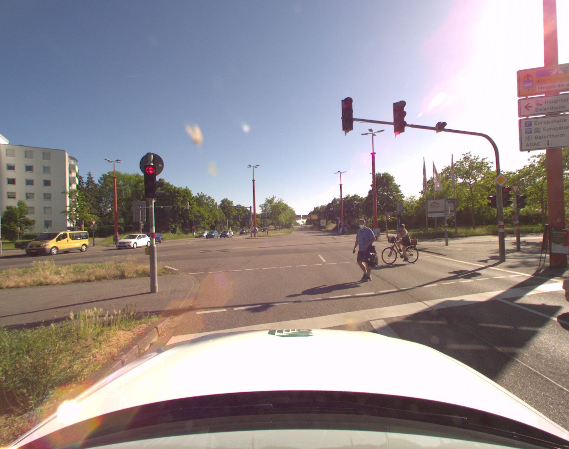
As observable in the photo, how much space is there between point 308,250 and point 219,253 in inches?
226

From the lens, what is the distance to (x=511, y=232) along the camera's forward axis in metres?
34.7

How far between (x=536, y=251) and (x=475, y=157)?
26578 millimetres

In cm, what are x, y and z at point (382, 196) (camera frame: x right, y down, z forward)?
(2266, -642, 6260)

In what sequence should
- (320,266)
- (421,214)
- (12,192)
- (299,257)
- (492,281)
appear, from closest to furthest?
(492,281), (320,266), (299,257), (12,192), (421,214)

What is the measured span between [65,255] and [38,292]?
17.2 meters

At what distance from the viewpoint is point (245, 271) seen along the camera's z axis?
10047 mm

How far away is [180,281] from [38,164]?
222 feet

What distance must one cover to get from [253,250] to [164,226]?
5141 centimetres

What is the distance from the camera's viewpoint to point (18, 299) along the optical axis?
21.6ft

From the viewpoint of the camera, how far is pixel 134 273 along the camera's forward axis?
31.4ft

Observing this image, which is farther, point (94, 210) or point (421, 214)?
point (94, 210)

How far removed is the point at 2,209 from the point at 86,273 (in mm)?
64267

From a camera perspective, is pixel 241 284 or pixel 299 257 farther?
pixel 299 257

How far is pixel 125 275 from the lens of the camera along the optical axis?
9514 millimetres

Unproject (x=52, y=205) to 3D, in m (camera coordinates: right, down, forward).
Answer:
(-47.74, -3.79, 56.25)

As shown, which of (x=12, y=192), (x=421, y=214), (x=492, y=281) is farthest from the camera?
(x=421, y=214)

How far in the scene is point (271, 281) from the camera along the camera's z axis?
26.5ft

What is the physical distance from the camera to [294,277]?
869cm

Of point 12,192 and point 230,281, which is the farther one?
point 12,192

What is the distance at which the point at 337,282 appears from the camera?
756 centimetres

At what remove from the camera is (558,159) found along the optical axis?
87.8 ft

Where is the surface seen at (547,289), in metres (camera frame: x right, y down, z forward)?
(6.15, 1.50, 6.28)
